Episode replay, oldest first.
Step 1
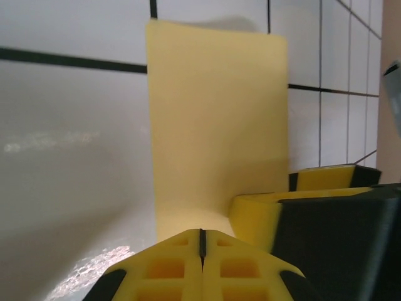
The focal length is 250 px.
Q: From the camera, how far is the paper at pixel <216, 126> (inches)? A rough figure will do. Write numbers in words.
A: six inches
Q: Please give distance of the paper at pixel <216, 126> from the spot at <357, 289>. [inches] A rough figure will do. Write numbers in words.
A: four inches
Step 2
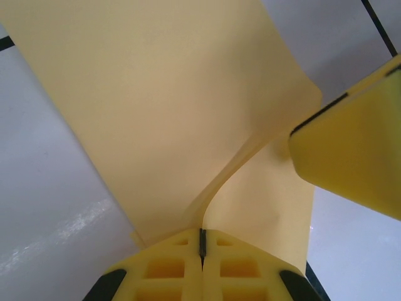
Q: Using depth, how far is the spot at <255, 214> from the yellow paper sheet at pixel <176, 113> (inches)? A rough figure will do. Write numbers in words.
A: two inches
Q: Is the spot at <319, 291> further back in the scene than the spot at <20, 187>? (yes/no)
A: yes
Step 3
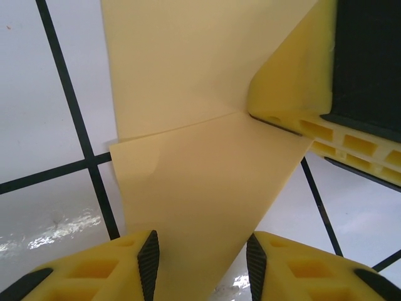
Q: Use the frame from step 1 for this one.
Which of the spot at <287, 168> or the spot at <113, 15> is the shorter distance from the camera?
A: the spot at <113, 15>
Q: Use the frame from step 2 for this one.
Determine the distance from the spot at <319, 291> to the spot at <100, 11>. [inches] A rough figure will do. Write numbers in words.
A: six inches
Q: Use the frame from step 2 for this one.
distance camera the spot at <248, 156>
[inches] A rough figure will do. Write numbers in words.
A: four inches
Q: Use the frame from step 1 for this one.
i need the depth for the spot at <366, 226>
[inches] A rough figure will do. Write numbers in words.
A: three inches
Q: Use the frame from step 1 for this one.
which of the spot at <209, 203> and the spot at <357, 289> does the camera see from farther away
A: the spot at <209, 203>
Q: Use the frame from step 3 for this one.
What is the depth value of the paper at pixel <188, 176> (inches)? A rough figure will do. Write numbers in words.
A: four inches
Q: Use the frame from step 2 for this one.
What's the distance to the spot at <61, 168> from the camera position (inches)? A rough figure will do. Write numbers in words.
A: four inches
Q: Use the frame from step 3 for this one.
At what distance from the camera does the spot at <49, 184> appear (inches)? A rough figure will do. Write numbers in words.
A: four inches
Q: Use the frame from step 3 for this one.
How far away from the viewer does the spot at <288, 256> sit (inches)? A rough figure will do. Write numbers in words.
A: three inches
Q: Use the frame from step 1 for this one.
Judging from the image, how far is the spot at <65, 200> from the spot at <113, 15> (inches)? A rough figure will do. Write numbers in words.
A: three inches
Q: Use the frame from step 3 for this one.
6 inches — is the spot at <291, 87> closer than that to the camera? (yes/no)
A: yes
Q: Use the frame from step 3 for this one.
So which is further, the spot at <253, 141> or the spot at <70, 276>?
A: the spot at <253, 141>
